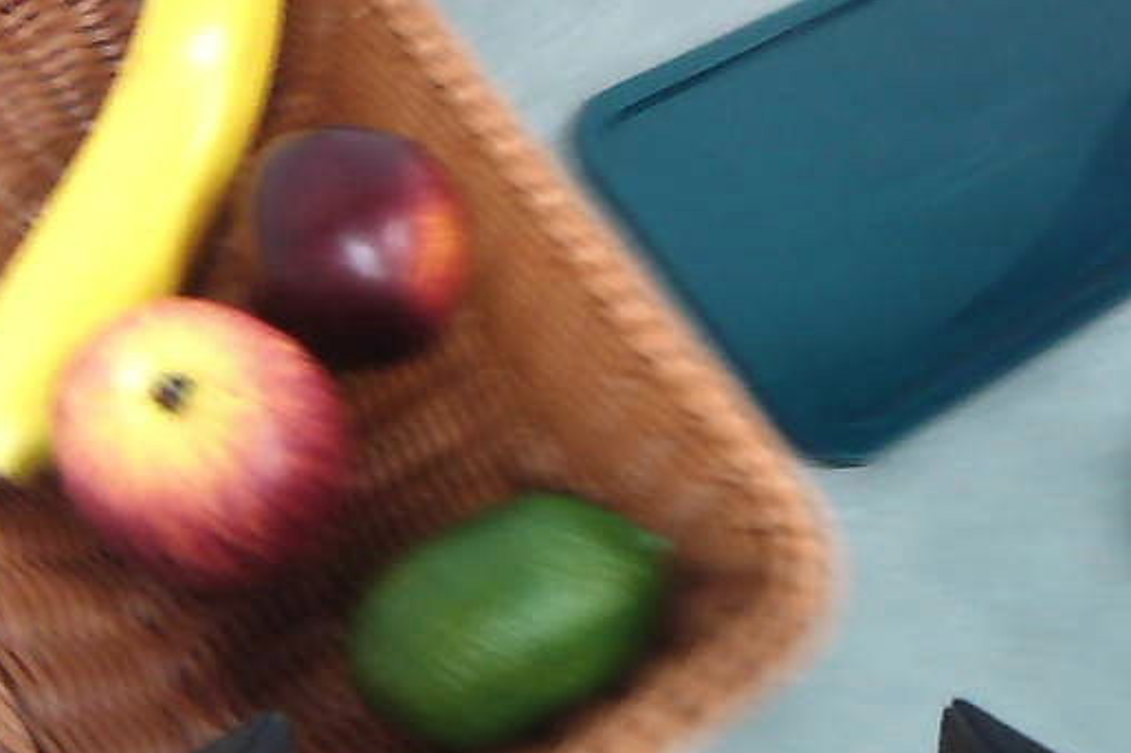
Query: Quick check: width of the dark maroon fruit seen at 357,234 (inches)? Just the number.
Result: 2.3
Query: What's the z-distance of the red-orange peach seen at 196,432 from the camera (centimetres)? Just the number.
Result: 24.5
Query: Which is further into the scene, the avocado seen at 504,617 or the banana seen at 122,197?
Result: banana
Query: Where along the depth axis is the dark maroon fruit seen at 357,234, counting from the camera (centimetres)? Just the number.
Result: 28.0
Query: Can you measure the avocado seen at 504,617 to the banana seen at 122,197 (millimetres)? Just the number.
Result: 175
